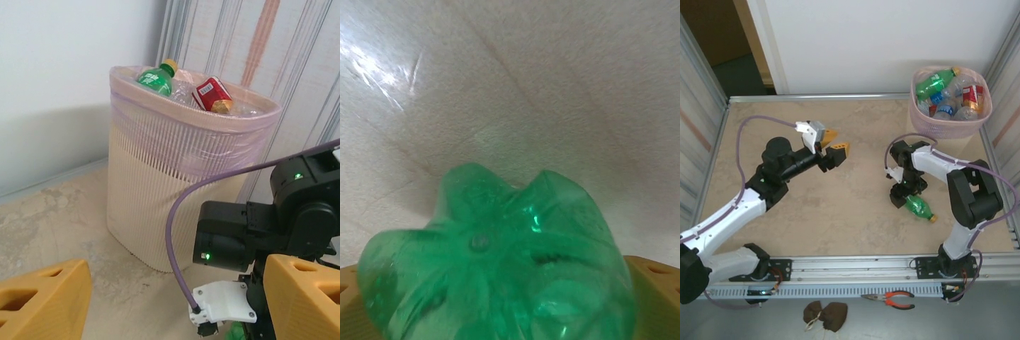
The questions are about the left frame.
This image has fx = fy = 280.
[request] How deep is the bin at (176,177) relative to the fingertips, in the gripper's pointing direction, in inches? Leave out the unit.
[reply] 10.5
